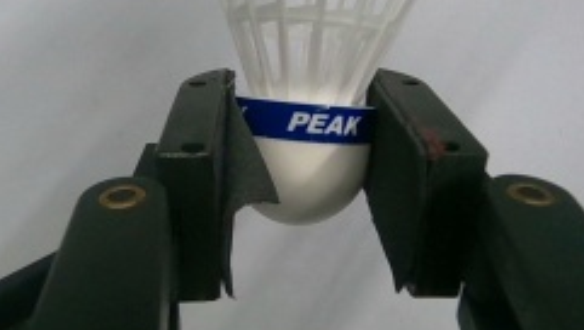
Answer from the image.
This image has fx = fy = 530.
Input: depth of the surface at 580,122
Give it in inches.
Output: About 7.2 inches from the camera.
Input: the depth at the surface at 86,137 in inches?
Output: Somewhere near 6.0 inches.
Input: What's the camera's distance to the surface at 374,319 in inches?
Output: Looks like 6.2 inches.
